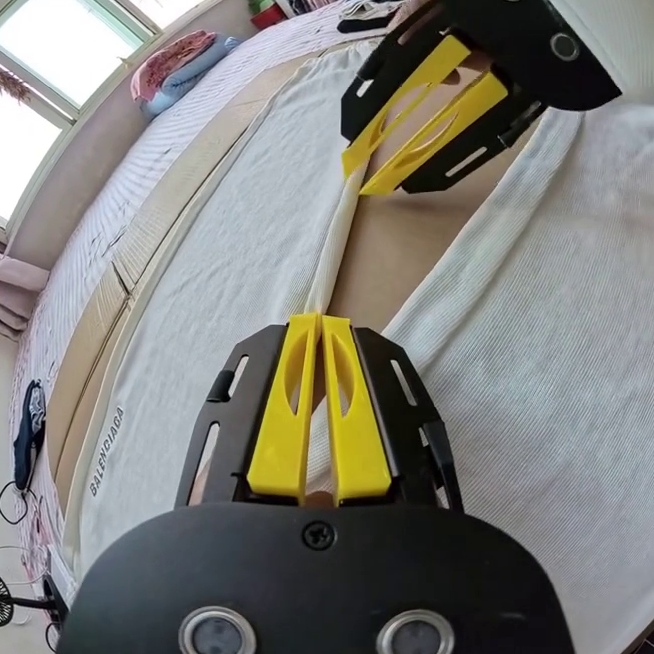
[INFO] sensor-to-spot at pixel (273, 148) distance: 41 cm
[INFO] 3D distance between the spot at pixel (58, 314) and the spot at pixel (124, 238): 83 cm
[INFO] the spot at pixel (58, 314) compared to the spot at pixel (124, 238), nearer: the spot at pixel (124, 238)
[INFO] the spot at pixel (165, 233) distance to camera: 50 cm
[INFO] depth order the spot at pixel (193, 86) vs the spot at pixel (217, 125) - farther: the spot at pixel (193, 86)
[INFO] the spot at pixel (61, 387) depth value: 59 cm
